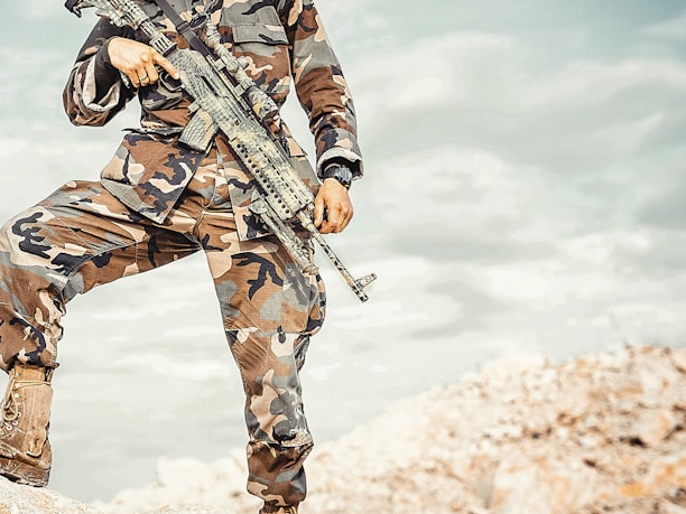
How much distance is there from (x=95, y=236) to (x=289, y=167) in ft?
3.11

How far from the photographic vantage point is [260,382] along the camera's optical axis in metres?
3.92

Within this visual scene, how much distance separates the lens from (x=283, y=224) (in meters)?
4.02

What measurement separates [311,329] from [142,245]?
0.88 meters

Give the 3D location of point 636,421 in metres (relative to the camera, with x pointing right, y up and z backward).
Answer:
(2.68, -1.51, -8.56)

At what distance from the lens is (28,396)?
3.59m

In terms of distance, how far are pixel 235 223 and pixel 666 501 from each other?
5092mm

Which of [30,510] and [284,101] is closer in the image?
[30,510]

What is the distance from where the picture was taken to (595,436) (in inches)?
337

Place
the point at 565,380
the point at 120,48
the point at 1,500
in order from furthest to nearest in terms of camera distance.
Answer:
the point at 565,380, the point at 120,48, the point at 1,500

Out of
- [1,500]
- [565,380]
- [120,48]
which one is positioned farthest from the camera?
[565,380]

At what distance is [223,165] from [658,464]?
5439 mm

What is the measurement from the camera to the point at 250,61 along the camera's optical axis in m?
4.15

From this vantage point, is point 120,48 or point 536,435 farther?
point 536,435

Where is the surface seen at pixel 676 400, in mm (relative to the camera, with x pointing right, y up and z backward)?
(3096, -1334, -8717)

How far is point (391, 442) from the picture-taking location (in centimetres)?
1010

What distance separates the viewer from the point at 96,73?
3981 mm

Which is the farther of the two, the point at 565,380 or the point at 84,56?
the point at 565,380

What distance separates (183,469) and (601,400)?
4920mm

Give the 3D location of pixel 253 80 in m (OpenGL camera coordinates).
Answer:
(-0.43, 0.85, -4.17)

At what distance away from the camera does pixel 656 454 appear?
8092 mm

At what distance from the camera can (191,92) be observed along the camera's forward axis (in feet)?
13.2

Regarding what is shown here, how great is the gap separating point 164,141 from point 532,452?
19.2ft
